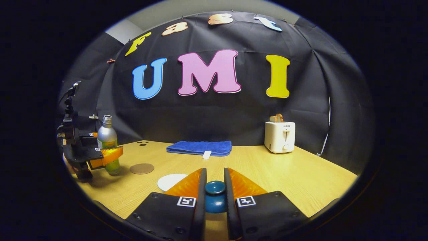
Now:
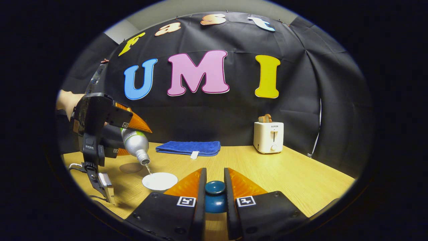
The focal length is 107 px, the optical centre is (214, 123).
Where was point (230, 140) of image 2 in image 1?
[242, 140]
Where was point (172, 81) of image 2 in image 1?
[182, 81]
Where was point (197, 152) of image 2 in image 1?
[209, 152]
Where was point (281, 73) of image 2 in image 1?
[290, 73]
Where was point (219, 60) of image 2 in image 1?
[230, 59]
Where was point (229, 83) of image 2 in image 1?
[241, 82]
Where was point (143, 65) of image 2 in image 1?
[152, 64]
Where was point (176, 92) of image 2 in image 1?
[187, 91]
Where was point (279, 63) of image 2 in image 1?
[288, 62]
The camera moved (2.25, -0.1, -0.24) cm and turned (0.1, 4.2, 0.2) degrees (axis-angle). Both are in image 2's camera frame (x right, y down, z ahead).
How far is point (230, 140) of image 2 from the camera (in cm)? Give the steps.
In image 1: (242, 140)
Lens distortion: small
Without the rotation = (242, 140) rotated by (-0.1, -4.2, -0.2) degrees = (234, 140)
Shift in x = 234 - 230 = 4 px, too small to triangulate
Depth by eye: about 66.0 cm
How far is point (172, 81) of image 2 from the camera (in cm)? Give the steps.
In image 1: (182, 81)
Lens distortion: too large to triangulate
Depth by eye: about 58.1 cm
